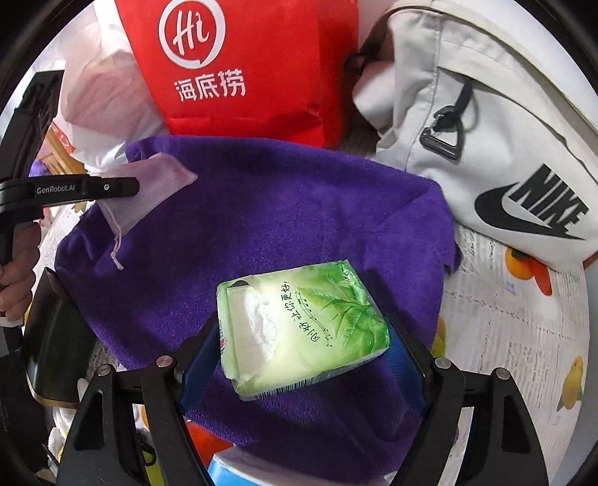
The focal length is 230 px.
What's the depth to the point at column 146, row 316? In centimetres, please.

Roughly 15.1 centimetres.

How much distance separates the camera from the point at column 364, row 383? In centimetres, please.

Roughly 11.0 centimetres.

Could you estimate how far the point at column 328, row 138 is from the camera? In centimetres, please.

Roughly 19.5 centimetres.

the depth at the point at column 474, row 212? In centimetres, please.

Roughly 15.0 centimetres.

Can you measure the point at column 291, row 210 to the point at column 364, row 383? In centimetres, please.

Roughly 14.0 centimetres.

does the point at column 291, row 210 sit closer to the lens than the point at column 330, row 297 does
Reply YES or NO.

NO.

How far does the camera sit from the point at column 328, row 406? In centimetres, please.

Roughly 11.2 centimetres.

